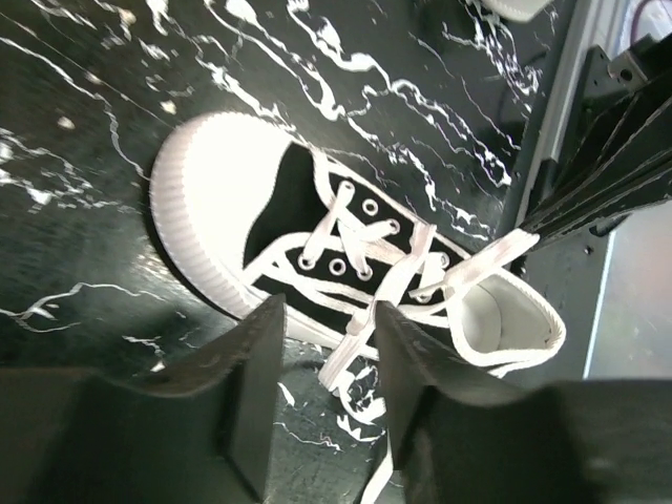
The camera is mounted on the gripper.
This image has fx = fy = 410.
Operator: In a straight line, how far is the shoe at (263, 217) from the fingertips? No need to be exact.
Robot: 7 centimeters
